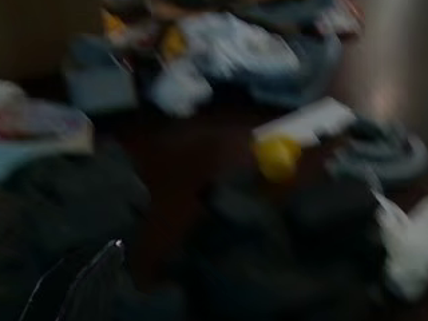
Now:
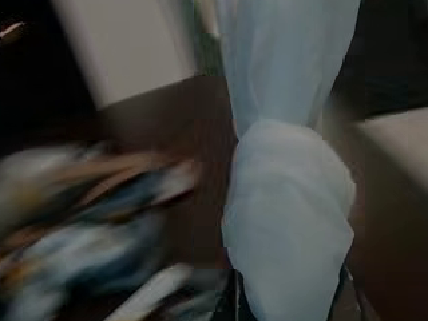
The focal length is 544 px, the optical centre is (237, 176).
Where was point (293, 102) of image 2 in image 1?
moved
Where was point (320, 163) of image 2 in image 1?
moved
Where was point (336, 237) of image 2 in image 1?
moved
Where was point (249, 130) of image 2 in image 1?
moved
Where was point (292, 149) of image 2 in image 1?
moved
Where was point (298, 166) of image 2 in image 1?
moved
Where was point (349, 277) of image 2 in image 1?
on the gripper
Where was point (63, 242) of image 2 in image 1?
[232, 29]
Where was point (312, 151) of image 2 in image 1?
moved
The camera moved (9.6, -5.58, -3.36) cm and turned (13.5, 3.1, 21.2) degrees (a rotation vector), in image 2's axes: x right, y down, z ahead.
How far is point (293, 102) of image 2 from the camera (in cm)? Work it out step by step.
Same point in image 1: it moved, so can't triangulate
Estimated depth ~ 10.6 cm
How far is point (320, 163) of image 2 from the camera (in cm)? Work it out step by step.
Same point in image 1: it moved, so can't triangulate
Estimated depth ~ 9.1 cm
